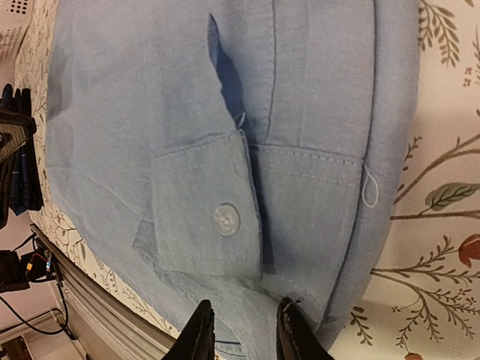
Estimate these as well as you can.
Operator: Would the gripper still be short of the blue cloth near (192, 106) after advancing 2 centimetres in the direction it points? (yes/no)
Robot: Yes
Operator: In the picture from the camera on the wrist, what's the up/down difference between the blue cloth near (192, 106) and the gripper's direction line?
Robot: Go 7.0 centimetres up.
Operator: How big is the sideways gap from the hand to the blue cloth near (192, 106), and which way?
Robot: 2.2 centimetres left, approximately.
